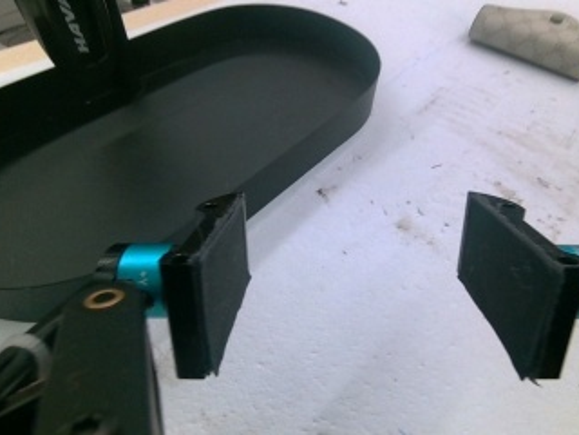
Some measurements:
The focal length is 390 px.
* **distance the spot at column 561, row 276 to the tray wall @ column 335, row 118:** 18 centimetres
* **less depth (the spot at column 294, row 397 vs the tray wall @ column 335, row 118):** the spot at column 294, row 397
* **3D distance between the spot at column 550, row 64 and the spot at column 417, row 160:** 19 centimetres
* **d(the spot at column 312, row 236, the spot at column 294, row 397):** 8 centimetres
